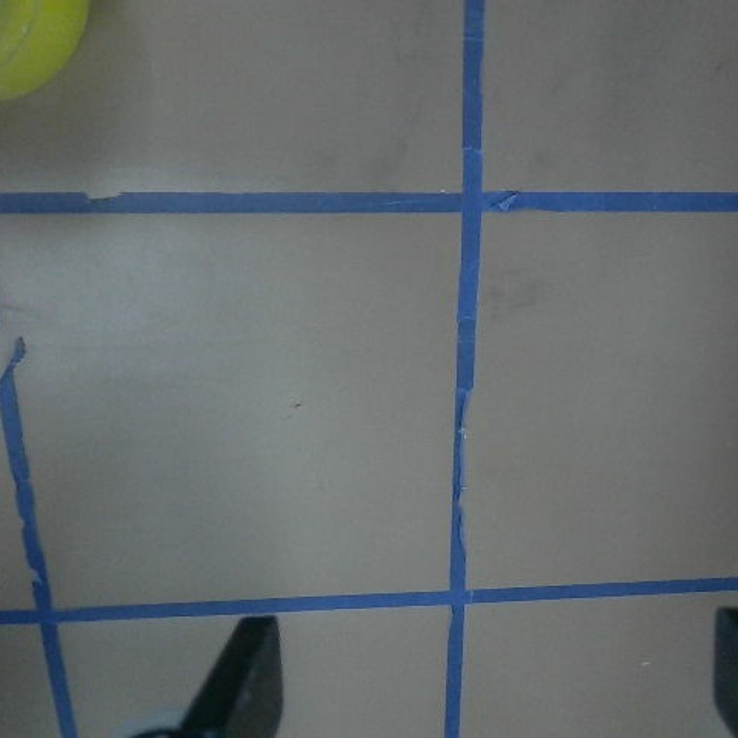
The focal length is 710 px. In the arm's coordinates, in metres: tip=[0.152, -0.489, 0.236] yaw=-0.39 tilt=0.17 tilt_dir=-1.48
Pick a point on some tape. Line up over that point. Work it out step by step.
Tape: pixel (17, 45)
Going straight down, the gripper lands at: (428, 365)
Gap right in the image ≈ -0.165 m
Gap up in the image ≈ 0.157 m
Image right, in the arm's axes = (cos(yaw), sin(yaw)) = (cos(-0.39), sin(-0.39)) = (0.925, -0.380)
Image up, in the arm's axes = (-sin(yaw), cos(yaw)) = (0.380, 0.925)
Move = gap right × image right + gap up × image up = -0.165 × (0.925, -0.380) + 0.157 × (0.380, 0.925) = (-0.093, 0.208) m
New position = tip + move = (0.152, -0.489) + (-0.093, 0.208) = (0.059, -0.281) m
Distance to move = √((-0.093)² + 0.208²) = 0.228 m
Already lined up (within 0.02 m)? 0.228 ≥ 0.02, so no
